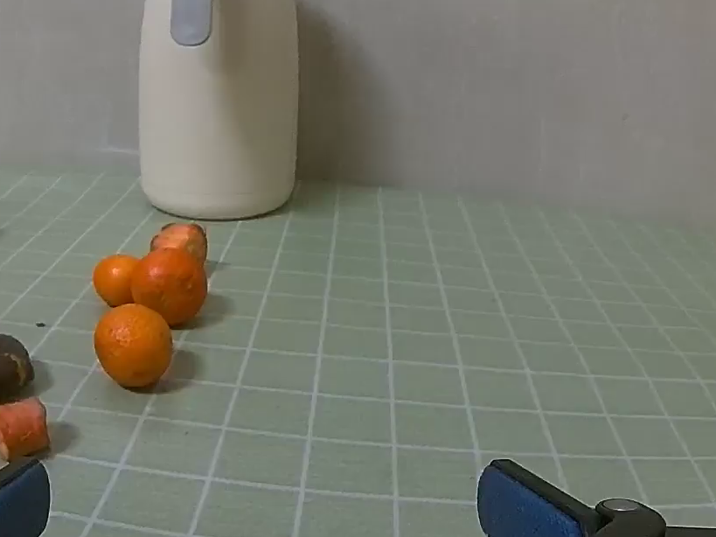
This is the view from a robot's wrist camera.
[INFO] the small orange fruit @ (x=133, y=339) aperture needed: 3.5 cm
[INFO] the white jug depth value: 44.2 cm
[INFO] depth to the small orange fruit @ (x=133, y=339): 28.9 cm
